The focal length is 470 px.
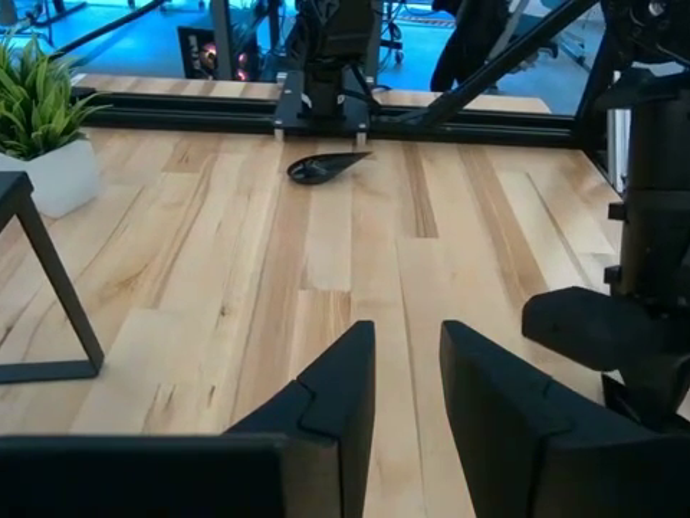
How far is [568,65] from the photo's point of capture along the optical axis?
3.56m

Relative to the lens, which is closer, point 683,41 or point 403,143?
point 683,41

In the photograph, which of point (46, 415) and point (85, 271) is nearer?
point (46, 415)

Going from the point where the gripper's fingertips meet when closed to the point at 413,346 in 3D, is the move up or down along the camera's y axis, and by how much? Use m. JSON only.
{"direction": "down", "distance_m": 0.047}

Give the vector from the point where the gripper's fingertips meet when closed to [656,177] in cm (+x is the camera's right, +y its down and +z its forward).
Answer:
(14.8, -6.3, 12.7)

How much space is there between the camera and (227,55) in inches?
75.79

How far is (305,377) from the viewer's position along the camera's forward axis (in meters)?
0.08

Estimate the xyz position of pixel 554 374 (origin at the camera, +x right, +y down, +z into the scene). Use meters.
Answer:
(0.156, 0.086, 0.338)

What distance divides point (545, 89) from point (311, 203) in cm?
314.9

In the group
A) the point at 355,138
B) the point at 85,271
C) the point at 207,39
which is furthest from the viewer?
the point at 207,39

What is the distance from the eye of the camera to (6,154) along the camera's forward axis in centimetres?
42.5

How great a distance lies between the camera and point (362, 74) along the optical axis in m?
0.60

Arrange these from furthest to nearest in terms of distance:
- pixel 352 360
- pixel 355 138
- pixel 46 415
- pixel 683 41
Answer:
pixel 355 138 → pixel 46 415 → pixel 683 41 → pixel 352 360

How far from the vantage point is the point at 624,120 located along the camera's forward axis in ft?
1.81

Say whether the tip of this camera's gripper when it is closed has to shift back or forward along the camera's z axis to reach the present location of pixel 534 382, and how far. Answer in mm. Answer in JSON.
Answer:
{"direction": "back", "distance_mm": 36}

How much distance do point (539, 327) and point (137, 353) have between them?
0.28 meters

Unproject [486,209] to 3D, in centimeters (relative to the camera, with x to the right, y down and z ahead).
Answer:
(15.7, -5.5, 50.8)

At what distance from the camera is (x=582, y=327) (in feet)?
0.75

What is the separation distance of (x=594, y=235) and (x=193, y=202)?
42.5 centimetres

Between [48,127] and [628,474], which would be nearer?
[628,474]

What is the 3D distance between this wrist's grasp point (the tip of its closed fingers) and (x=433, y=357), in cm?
25.0

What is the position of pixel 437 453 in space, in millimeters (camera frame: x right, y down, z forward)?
(59, 123, 289)

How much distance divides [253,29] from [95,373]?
2.63 meters

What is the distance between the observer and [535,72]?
3369 mm

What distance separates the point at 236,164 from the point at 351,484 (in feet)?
1.75

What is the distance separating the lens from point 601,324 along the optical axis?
0.742 ft

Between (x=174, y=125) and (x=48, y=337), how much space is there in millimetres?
363
